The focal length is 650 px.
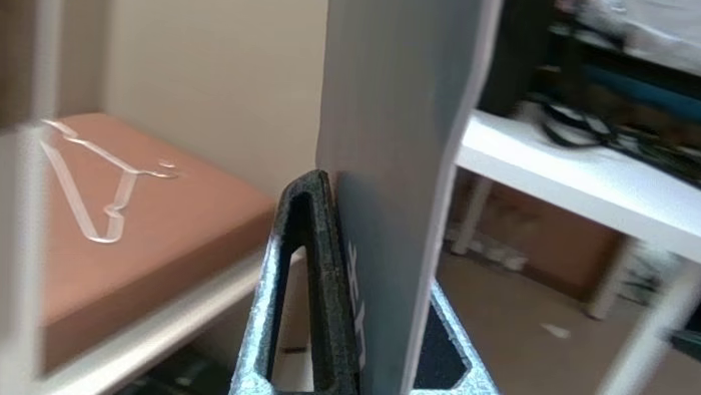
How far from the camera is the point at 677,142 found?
123.3 centimetres

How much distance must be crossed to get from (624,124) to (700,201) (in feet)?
0.886

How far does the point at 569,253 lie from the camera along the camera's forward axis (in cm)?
214.3

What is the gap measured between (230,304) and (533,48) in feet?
2.077

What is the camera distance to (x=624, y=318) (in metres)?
2.140

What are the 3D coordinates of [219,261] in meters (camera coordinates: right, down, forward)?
(-0.205, 0.099, 0.990)

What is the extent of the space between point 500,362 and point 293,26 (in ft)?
3.613

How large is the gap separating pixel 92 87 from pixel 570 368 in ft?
4.596

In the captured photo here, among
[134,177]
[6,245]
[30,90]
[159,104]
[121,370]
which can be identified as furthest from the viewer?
[159,104]

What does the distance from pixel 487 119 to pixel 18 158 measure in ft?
2.733

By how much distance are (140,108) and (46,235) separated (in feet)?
1.435

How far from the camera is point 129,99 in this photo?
1.199 meters

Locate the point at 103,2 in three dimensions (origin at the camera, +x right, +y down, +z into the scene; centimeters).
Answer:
(-44.3, -34.8, 113.0)

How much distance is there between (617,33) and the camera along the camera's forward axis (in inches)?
50.18

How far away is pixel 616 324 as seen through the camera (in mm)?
2086

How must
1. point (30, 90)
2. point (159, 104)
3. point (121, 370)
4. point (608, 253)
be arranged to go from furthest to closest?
point (608, 253), point (159, 104), point (121, 370), point (30, 90)

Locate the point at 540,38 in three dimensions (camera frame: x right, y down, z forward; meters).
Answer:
(0.297, -0.253, 1.095)

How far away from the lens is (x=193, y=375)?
1231 mm

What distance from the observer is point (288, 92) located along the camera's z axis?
41.33 inches

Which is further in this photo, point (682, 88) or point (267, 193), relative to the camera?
point (682, 88)

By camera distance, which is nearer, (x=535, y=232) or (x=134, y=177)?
(x=134, y=177)

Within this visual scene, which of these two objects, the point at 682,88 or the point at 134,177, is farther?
the point at 682,88

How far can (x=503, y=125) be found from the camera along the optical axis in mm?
1075
